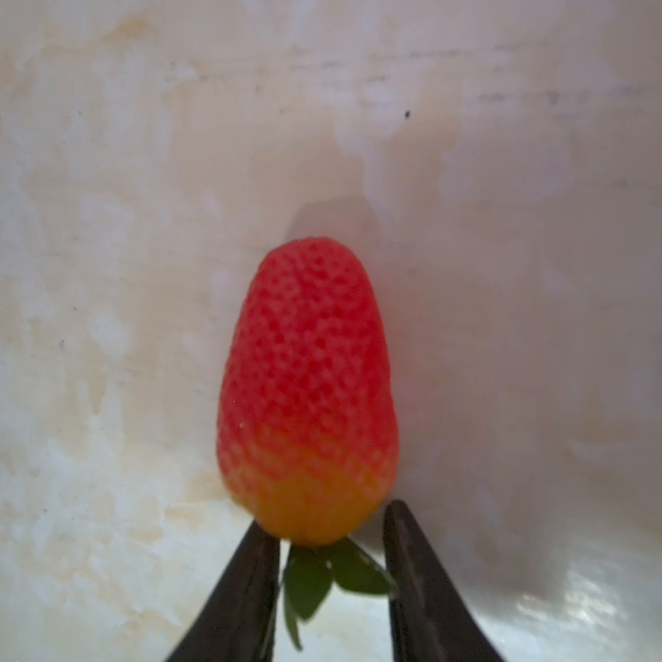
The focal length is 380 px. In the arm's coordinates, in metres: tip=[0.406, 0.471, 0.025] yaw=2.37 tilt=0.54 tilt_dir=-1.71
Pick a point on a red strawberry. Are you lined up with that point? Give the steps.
Red strawberry: pixel (306, 461)
Going straight down, the gripper lands at: (335, 529)
Error right in the picture ≈ 0.002 m
Error up in the picture ≈ 0.025 m
Picture right, in the arm's axes = (cos(yaw), sin(yaw)) = (cos(2.37), sin(2.37)) = (-0.717, 0.697)
Picture up, in the arm's axes = (-sin(yaw), cos(yaw)) = (-0.697, -0.717)
Move = error right * picture right + error up * picture up = 0.002 * (-0.717, 0.697) + 0.025 * (-0.697, -0.717) = (-0.019, -0.017) m
New position = tip + move = (0.406, 0.471) + (-0.019, -0.017) = (0.387, 0.454) m
Distance to move = sqrt((-0.019)^2 + (-0.017)^2) = 0.025 m
Lined up (within 0.02 m)? 0.025 >= 0.02, so no
